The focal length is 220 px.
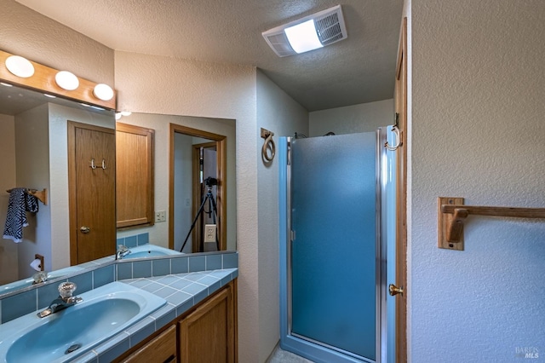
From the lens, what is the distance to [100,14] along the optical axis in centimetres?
105

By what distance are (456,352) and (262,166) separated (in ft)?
4.40

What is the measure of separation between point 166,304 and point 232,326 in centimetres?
63

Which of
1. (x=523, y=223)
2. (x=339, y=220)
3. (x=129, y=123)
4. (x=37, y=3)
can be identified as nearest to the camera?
(x=523, y=223)

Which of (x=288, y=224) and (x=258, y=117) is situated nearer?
(x=258, y=117)

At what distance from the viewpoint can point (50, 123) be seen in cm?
111

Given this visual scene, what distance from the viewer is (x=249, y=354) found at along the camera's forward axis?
159 centimetres

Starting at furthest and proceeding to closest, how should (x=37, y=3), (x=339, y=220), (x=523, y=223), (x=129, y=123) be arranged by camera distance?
(x=339, y=220), (x=129, y=123), (x=37, y=3), (x=523, y=223)

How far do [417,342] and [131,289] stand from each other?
1.39 meters

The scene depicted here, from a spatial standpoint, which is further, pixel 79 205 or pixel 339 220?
pixel 339 220

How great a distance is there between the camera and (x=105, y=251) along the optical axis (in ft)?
4.33

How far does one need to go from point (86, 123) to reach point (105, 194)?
0.42m

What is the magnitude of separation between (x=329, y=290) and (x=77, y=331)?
1619 mm

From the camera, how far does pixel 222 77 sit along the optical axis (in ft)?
4.99

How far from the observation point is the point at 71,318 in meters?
1.02

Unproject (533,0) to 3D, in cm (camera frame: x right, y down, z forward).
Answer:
(74, -51, 61)

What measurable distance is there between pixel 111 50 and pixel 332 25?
4.39 ft

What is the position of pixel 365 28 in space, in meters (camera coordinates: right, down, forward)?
(0.50, -0.82, 1.15)

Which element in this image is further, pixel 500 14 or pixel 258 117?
pixel 258 117

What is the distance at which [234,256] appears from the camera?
5.11 ft

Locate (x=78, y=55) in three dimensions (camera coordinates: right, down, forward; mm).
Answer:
(-1079, -699, 1202)

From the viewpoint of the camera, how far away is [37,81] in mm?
1034

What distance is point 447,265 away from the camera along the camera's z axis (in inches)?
27.1
